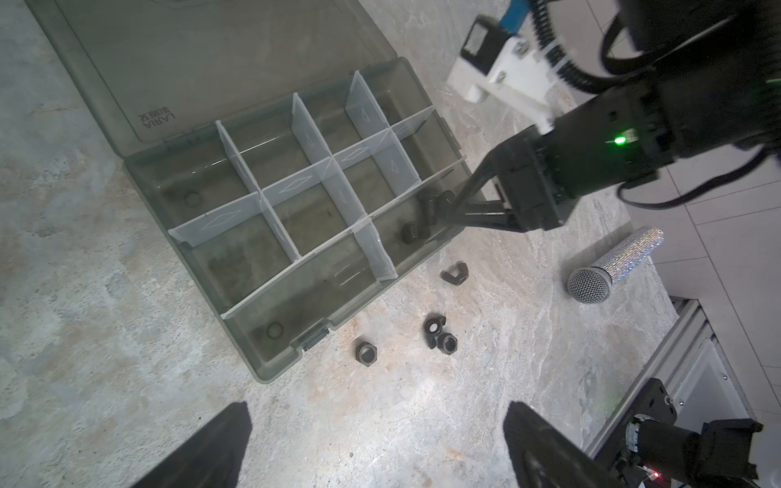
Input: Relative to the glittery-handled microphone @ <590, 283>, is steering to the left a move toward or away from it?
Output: away from
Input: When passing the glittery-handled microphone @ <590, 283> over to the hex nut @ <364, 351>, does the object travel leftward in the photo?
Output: yes
